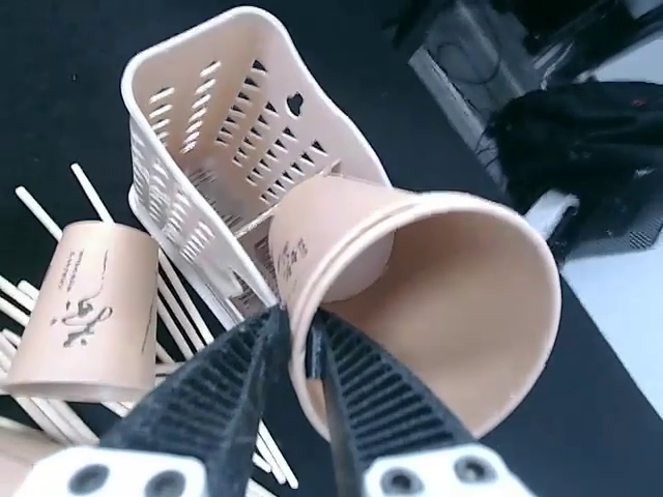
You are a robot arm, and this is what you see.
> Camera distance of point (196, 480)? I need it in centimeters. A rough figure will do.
7 cm
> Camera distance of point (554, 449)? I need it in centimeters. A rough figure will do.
41 cm
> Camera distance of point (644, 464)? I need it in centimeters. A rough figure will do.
45 cm
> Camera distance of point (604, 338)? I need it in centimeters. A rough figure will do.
45 cm
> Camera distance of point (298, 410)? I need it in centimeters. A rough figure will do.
33 cm
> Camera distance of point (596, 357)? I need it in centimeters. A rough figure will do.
44 cm
